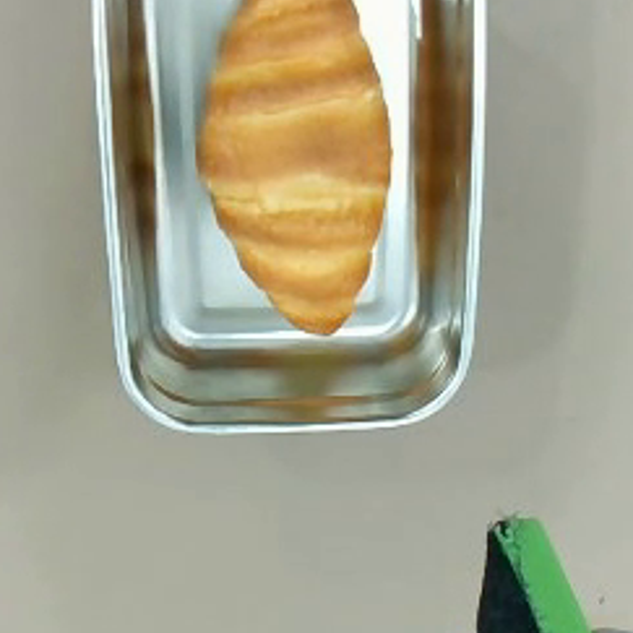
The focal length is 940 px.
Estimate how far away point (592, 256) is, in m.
0.37
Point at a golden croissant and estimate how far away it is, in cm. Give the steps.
Position in the image: (295, 147)
Endpoints: (206, 115), (388, 150)
Apparent span = sqrt((388 - 206)^2 + (150 - 115)^2) = 185 px
True span: about 6.4 cm
Distance from the camera = focal length * true span / apparent span = 940 * 6.4 / 185 = 32.5 cm
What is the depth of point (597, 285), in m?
0.38
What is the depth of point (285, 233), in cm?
32.9
